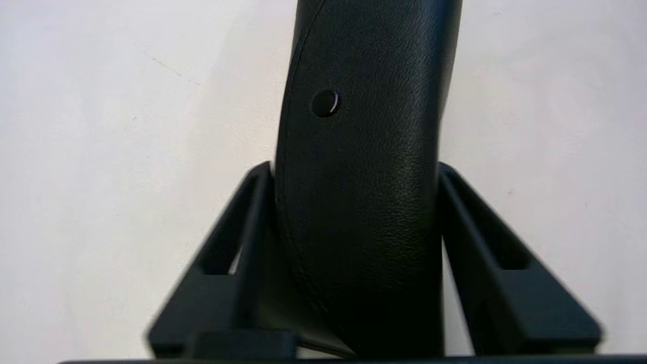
Query: Tell me how far into the scene the point at (409, 200) sits, measured from the camera.
Result: 10.0 centimeters
Query: Depth of the point at (317, 282) from the viewer?
Result: 10.3 centimeters
Query: depth of the point at (19, 276)
Result: 12.2 centimeters
Query: Give me the depth of the point at (326, 305).
Result: 10.2 centimeters
Query: Guess how far the point at (472, 39) is from the lens.
Result: 16.3 centimeters
Query: Find the depth of the point at (424, 227).
Result: 10.0 centimeters
